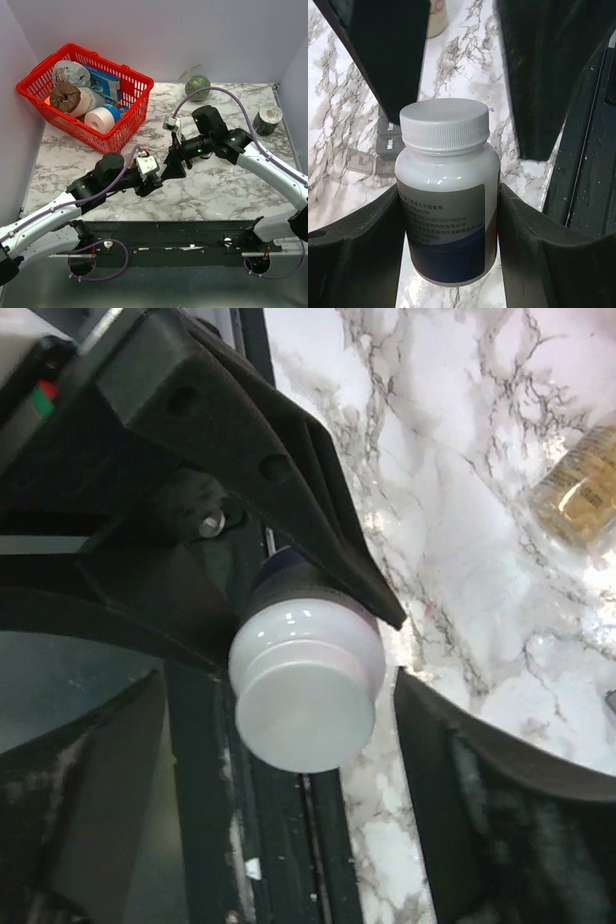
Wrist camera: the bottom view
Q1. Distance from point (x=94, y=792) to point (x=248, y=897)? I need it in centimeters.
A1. 36.3cm

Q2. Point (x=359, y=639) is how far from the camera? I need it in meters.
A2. 0.150m

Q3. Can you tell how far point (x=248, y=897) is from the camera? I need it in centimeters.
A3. 39.9cm

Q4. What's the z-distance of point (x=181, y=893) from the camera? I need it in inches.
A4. 16.8in

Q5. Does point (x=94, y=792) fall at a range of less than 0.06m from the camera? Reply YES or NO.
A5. NO

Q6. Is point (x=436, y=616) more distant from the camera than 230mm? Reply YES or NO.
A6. YES

